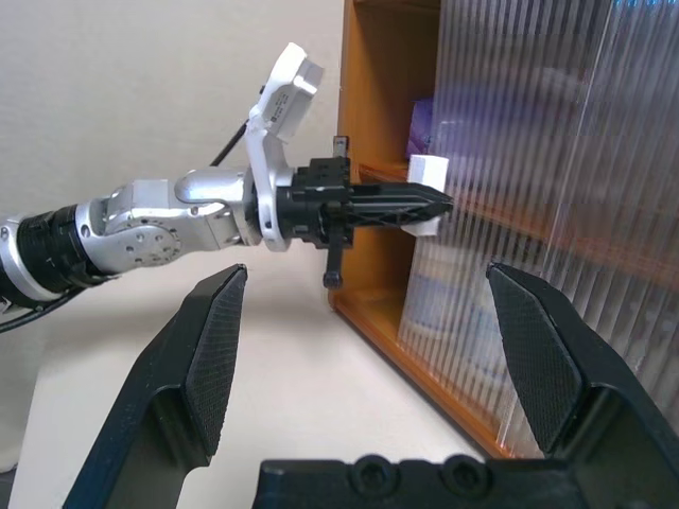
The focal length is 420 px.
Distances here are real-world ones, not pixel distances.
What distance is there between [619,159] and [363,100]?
0.785 feet

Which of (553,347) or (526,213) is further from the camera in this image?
(526,213)

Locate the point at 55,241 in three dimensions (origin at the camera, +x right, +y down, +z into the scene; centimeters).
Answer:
(-18.6, -0.8, 27.7)

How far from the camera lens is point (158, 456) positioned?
6.6 cm

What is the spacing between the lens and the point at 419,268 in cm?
31.7

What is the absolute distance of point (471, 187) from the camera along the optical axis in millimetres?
265

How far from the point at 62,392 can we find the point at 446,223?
1.101ft

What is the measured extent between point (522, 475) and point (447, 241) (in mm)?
232

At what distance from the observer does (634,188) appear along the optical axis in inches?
7.27

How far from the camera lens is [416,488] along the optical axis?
6.0 centimetres

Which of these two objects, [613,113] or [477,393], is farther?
[477,393]

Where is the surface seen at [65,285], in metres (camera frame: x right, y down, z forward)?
(-0.187, 0.023, 0.290)

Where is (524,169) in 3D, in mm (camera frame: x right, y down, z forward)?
(106, -46, 231)

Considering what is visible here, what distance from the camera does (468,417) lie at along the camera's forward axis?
30.2cm

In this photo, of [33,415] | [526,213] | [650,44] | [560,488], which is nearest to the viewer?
[560,488]

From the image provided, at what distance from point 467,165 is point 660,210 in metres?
0.111

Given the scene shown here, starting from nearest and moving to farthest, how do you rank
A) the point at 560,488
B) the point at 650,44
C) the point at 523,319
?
1. the point at 560,488
2. the point at 523,319
3. the point at 650,44

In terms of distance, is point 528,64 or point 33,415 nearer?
point 528,64

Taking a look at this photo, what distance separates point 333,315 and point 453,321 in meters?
0.184

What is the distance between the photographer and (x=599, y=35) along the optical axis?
0.614 ft

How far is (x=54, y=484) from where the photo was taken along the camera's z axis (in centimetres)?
26.8

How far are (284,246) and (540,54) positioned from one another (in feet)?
0.602

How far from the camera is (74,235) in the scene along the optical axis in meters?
0.277
